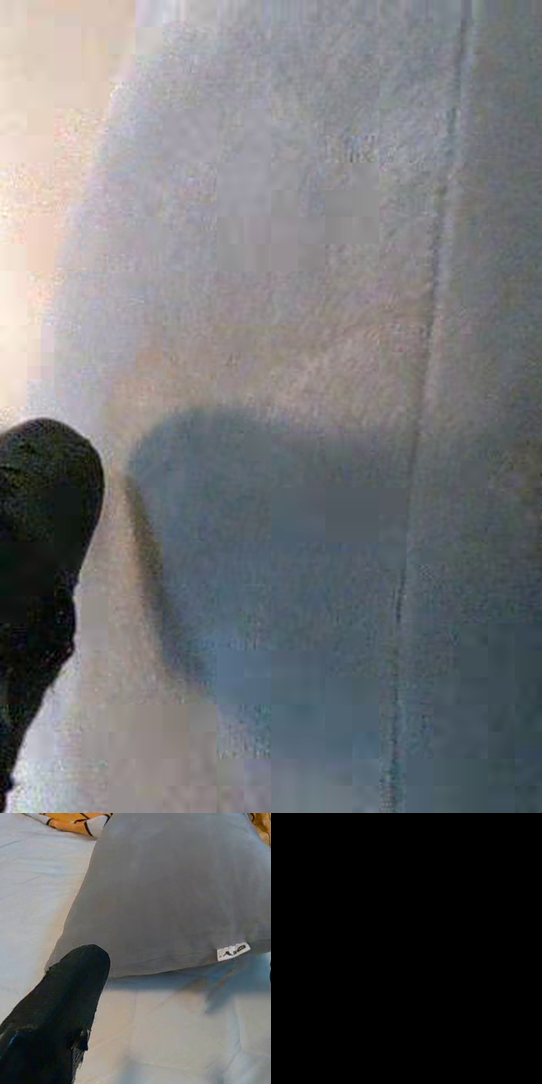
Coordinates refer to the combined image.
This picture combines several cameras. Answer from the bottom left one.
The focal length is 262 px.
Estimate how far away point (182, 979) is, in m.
0.320
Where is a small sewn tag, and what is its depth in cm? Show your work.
Location: (234, 950)
Endpoints: (217, 956), (249, 946)
Apparent span = sqrt((249 - 217)^2 + (956 - 946)^2) = 34 px
Actual span ≈ 3.0 cm
Distance from the camera = focal length * actual span / apparent span = 262 * 3.0 / 34 = 23.1 cm
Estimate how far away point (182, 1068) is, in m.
0.256
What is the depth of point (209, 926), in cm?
23.3
